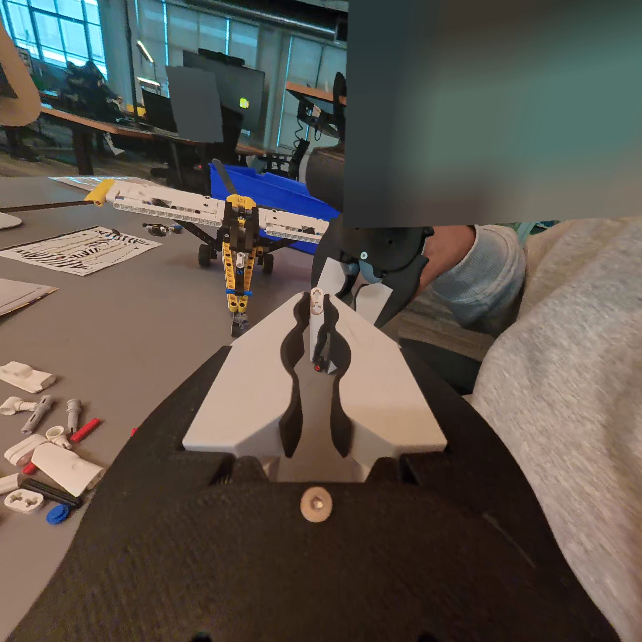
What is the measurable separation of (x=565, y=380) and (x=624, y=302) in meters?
0.061

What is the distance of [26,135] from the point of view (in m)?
3.630

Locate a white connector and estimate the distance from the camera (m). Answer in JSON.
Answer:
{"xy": [317, 301], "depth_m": 0.145}

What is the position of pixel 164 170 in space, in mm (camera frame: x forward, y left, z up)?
(2265, 1317, 1264)

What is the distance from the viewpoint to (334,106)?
1423 millimetres

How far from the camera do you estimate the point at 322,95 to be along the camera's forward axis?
1.429 m

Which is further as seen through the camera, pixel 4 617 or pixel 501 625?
pixel 4 617

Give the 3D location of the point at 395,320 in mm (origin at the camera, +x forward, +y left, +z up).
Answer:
(392, -108, 1)

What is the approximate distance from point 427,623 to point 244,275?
28.0 centimetres

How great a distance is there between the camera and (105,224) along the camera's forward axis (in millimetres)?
430

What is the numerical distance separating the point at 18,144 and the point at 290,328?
5.359 m

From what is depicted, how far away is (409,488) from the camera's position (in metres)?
0.053

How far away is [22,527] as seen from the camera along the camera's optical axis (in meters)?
0.125

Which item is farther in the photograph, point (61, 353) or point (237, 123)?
point (237, 123)

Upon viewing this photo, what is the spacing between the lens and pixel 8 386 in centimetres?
17.7

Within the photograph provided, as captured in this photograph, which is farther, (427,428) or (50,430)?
(50,430)

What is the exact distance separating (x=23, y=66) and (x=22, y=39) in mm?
8460

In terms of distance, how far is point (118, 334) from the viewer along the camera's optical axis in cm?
23.9
